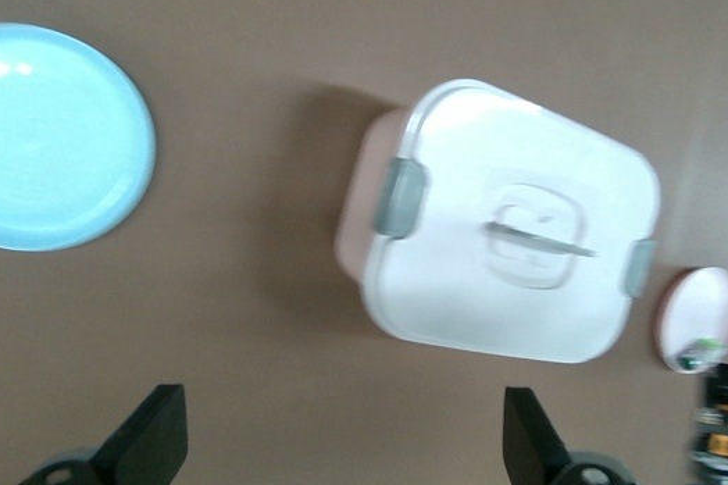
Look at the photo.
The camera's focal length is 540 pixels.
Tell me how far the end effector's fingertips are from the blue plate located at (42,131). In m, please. I'd put it at 0.418 metres.
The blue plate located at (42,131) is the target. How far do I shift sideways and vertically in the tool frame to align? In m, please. Move the gripper 0.274 metres left and 0.106 metres up.
